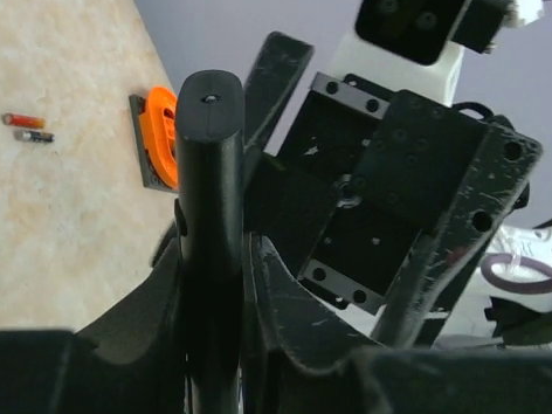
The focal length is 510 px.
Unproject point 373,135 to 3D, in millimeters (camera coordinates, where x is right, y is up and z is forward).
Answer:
(42, 32, 227)

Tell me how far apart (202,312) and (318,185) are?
12.7 centimetres

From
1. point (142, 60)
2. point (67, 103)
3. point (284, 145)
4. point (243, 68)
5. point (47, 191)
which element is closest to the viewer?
point (284, 145)

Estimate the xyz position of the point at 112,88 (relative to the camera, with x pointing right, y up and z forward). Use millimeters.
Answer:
(-209, 152, 621)

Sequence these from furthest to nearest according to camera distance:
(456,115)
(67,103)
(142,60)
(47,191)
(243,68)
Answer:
1. (243,68)
2. (142,60)
3. (67,103)
4. (47,191)
5. (456,115)

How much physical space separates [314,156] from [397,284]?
0.086 metres

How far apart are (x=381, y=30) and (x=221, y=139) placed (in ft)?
0.552

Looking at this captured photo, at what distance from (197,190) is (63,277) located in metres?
0.417

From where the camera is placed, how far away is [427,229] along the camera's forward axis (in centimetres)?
22.2

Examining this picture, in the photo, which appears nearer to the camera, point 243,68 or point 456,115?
point 456,115

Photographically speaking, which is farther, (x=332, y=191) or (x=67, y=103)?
(x=67, y=103)

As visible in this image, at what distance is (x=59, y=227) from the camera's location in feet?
1.558

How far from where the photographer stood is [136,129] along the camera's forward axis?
645 millimetres

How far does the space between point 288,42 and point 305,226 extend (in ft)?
0.268

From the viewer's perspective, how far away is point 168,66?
821 mm

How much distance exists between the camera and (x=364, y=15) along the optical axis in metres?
0.235

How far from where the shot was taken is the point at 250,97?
0.214 meters

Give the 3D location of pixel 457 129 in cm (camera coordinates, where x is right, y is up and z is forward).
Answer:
(7.6, 3.3, 22.0)

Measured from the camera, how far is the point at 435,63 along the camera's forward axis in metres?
0.238

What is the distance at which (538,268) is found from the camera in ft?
1.410

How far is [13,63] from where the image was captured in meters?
0.470

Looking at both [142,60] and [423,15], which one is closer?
[423,15]

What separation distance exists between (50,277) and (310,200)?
1.047 feet
